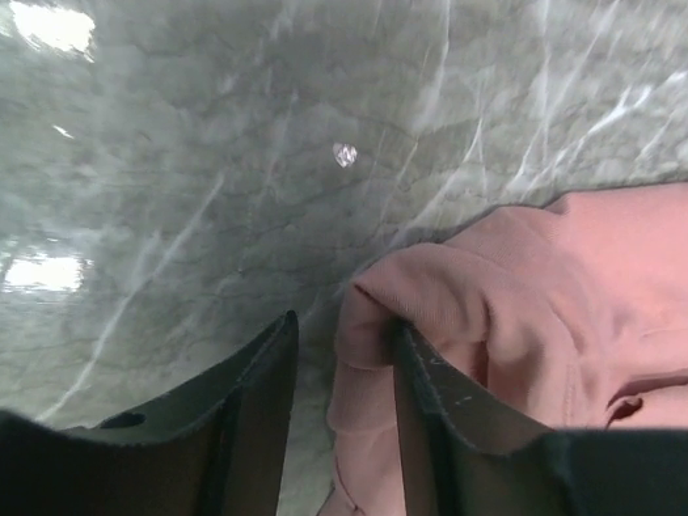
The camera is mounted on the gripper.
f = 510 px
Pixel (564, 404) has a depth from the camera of 13.2cm.
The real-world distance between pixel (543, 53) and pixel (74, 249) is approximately 14.1cm.
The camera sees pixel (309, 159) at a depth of 14.1cm.
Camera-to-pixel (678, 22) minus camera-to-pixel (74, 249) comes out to 3.1cm.
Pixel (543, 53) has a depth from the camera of 15.1cm.
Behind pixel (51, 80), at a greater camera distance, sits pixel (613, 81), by 4.4cm.
